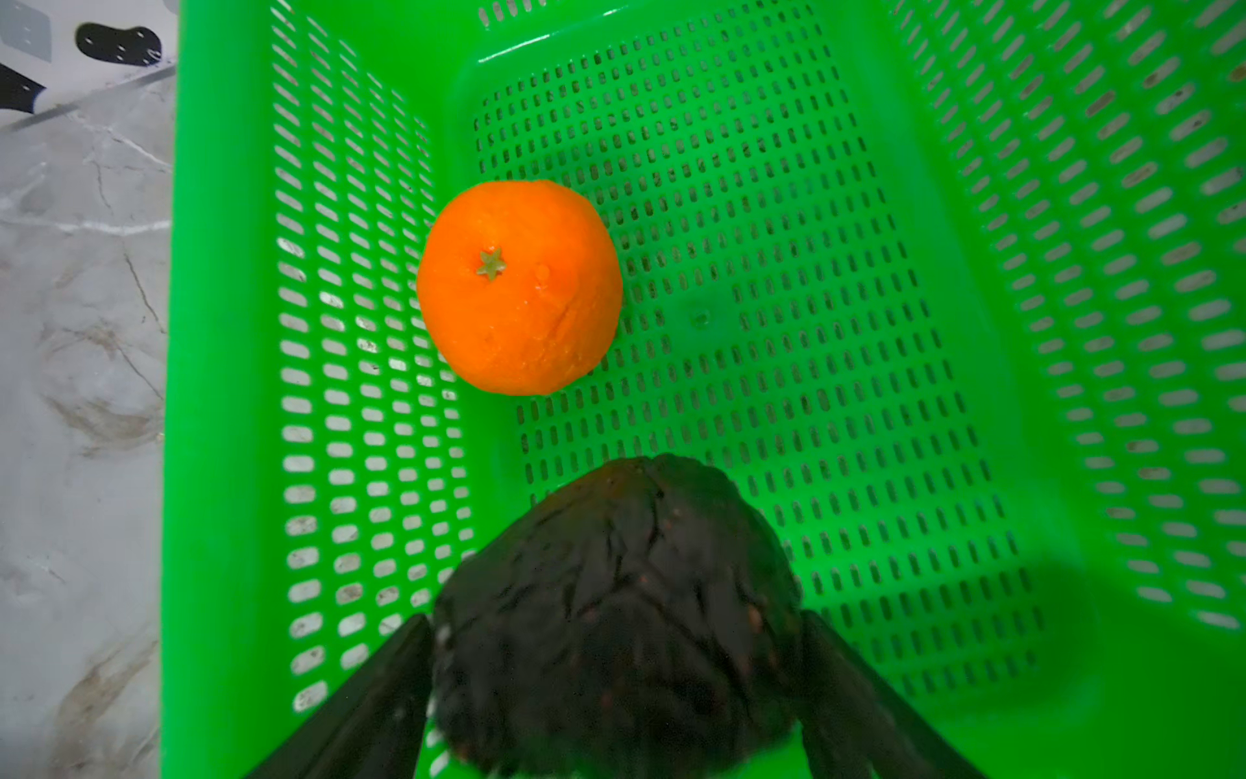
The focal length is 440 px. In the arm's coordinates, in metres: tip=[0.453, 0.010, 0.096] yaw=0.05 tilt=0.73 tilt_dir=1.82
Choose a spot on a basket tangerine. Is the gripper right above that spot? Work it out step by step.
Basket tangerine: pixel (521, 280)
Going straight down, the gripper lands at: (616, 635)
Error right in the image ≈ -0.034 m
Error up in the image ≈ 0.090 m
Image right, in the arm's axes = (cos(yaw), sin(yaw)) = (cos(0.05), sin(0.05)) = (0.999, 0.050)
Image up, in the arm's axes = (-sin(yaw), cos(yaw)) = (-0.050, 0.999)
Move = error right × image right + error up × image up = -0.034 × (0.999, 0.050) + 0.090 × (-0.050, 0.999) = (-0.038, 0.088) m
Goal = tip + move = (0.453, 0.010) + (-0.038, 0.088) = (0.415, 0.098) m
Distance to move = √((-0.038)² + 0.088²) = 0.096 m
Lined up (within 0.02 m)? 0.096 ≥ 0.02, so no
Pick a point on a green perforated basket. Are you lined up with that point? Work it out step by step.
Green perforated basket: pixel (919, 201)
Going straight down, the gripper lands at: (616, 635)
Error right in the image ≈ 0.109 m
Error up in the image ≈ 0.136 m
Image right, in the arm's axes = (cos(yaw), sin(yaw)) = (cos(0.05), sin(0.05)) = (0.999, 0.050)
Image up, in the arm's axes = (-sin(yaw), cos(yaw)) = (-0.050, 0.999)
Move = error right × image right + error up × image up = 0.109 × (0.999, 0.050) + 0.136 × (-0.050, 0.999) = (0.102, 0.141) m
Goal = tip + move = (0.453, 0.010) + (0.102, 0.141) = (0.555, 0.151) m
Distance to move = √(0.102² + 0.141²) = 0.174 m
Lined up (within 0.02 m)? 0.174 ≥ 0.02, so no
